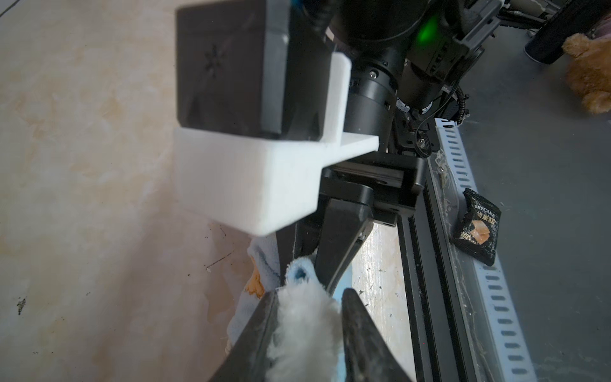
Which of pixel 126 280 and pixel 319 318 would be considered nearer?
pixel 319 318

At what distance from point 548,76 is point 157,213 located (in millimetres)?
780

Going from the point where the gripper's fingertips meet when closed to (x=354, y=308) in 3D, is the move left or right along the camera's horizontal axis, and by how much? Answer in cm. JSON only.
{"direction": "right", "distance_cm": 1.7}

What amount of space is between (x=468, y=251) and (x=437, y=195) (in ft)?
0.25

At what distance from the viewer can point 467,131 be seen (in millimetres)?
374

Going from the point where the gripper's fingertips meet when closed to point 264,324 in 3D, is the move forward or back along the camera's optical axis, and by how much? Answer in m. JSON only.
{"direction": "back", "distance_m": 0.023}

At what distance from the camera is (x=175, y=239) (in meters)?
0.26

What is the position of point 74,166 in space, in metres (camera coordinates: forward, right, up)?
(0.282, -0.310, 0.018)

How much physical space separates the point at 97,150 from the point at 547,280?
62.3cm

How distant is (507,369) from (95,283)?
0.45 meters

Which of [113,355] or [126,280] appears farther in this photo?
[126,280]

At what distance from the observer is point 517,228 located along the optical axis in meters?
0.30

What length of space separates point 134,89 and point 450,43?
1.422ft

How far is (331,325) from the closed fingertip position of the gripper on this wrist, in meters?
0.01

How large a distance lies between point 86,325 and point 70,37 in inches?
18.15

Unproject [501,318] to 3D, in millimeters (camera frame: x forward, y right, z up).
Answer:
(252, 228, -151)

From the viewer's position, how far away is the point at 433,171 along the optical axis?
32.9 centimetres

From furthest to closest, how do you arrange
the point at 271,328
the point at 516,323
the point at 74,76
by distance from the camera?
the point at 74,76
the point at 516,323
the point at 271,328

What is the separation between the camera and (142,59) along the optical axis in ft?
1.23

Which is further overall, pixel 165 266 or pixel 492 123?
pixel 492 123

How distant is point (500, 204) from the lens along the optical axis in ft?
1.04

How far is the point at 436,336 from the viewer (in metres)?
0.24

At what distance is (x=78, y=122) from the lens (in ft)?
1.02

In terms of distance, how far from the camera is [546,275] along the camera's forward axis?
27.8 centimetres

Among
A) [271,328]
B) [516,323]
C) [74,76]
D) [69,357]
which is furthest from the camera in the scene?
[74,76]

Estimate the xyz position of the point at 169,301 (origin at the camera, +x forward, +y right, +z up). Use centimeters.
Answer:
(23.0, -15.0, -12.0)

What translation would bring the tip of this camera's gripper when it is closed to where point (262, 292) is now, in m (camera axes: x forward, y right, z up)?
(0.065, -0.034, -0.026)
